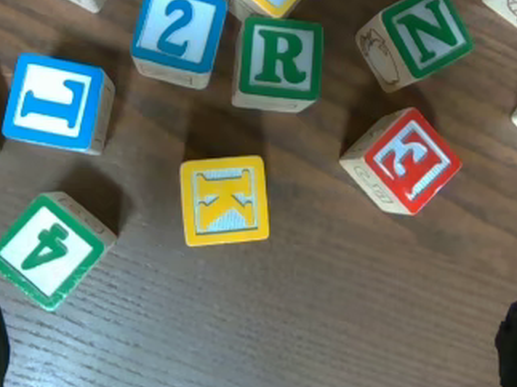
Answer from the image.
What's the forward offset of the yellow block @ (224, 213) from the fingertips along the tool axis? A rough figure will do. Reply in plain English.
Roughly 9 centimeters.
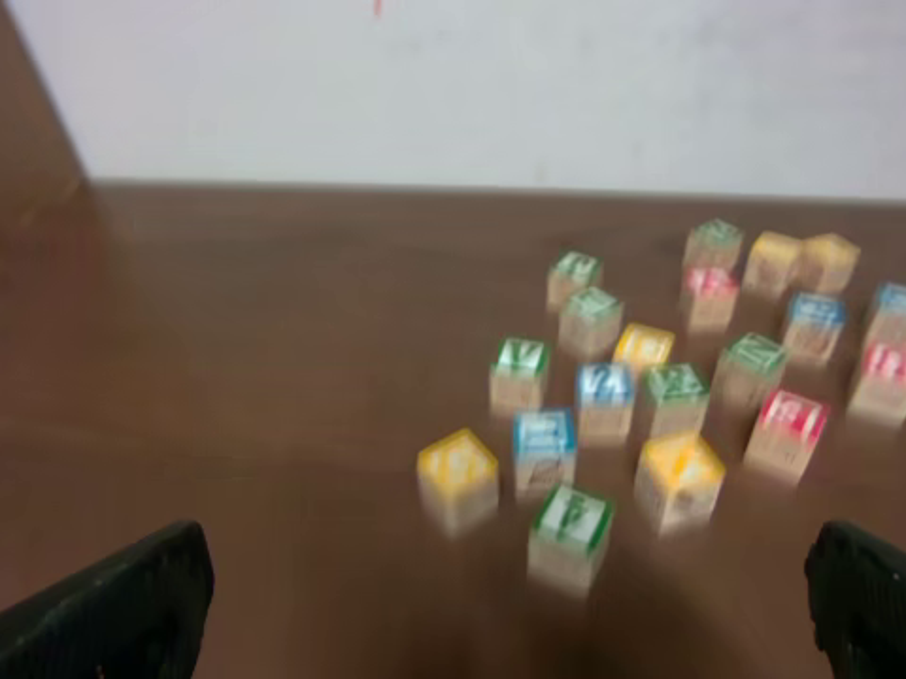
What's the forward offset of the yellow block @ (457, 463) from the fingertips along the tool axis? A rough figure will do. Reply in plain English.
Roughly 17 centimeters.
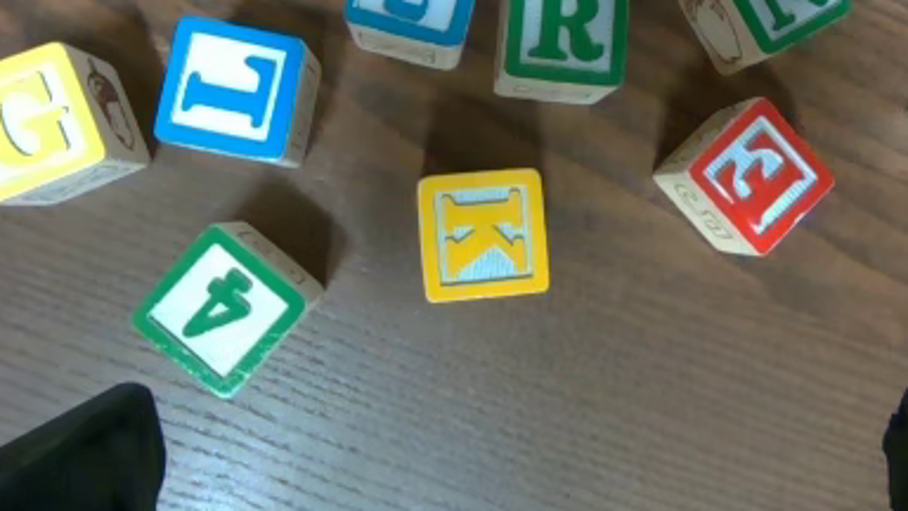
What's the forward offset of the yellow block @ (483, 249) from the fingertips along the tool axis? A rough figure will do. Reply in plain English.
Roughly 9 centimeters.
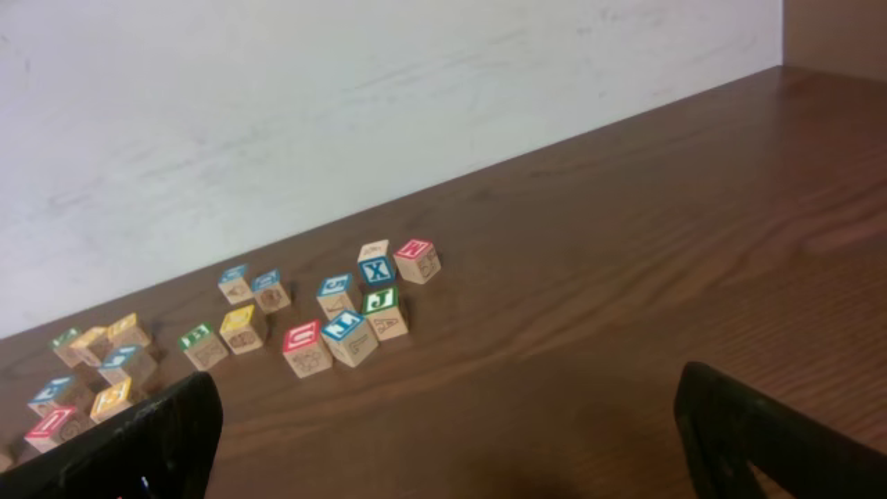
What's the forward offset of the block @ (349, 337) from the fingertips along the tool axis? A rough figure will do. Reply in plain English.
Roughly 22 centimeters.
